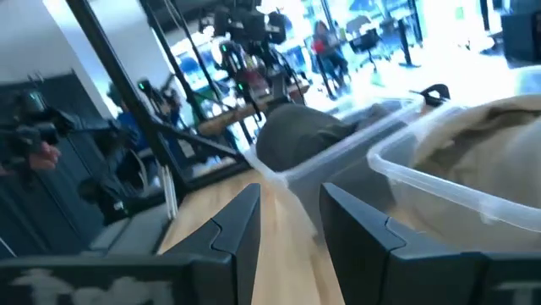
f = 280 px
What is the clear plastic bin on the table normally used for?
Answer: It is normally used for storing or carrying items.
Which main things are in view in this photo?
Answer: Gripper fingers, a wooden tabletop, plastic bins, fabric items, a seated person and robotic equipment.
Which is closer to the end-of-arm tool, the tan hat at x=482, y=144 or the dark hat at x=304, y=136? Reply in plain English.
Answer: I'd say the tan hat.
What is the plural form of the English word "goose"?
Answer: Geese.
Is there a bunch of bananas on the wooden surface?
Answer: No, there is not.
